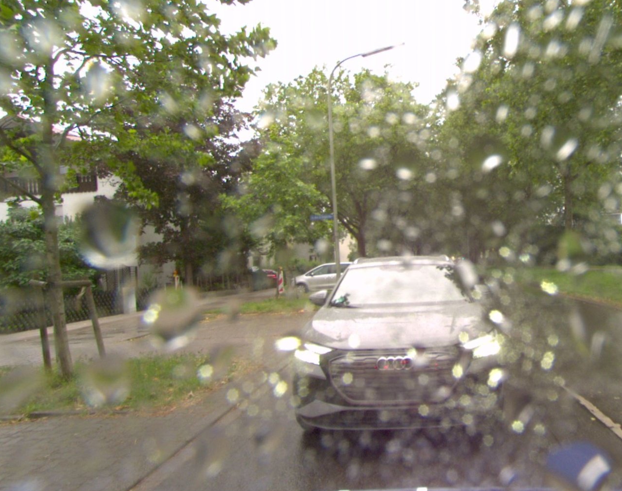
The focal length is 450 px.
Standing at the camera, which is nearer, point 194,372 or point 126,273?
point 194,372

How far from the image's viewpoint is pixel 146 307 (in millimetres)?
20209

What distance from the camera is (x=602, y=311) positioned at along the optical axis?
11.7 m

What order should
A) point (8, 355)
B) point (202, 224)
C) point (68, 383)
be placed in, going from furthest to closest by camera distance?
point (202, 224) > point (8, 355) > point (68, 383)

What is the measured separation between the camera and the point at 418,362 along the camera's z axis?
10.8ft

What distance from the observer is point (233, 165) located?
2356cm

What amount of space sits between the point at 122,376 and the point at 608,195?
3920cm

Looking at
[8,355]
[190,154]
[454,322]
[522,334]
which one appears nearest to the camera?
[454,322]

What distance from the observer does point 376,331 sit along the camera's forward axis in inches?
155

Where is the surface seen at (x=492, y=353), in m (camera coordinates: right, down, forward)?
(1.57, 0.93, 3.53)

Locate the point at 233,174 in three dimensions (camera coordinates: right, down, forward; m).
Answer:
(-3.28, -3.33, 23.05)

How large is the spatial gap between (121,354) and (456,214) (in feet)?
190

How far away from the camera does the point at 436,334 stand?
3706 mm

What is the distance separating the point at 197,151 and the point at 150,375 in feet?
11.9

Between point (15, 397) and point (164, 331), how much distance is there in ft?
23.4

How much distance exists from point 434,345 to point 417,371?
36 cm

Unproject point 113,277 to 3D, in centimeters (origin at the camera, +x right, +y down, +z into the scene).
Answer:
(-960, 174, 2636)

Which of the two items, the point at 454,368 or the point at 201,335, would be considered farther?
the point at 201,335

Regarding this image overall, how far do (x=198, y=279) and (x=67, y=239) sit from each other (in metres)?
7.65

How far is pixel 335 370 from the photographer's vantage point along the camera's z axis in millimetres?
3414

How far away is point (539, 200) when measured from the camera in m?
40.6

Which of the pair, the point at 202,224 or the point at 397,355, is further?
the point at 202,224

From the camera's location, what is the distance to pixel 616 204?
3512cm
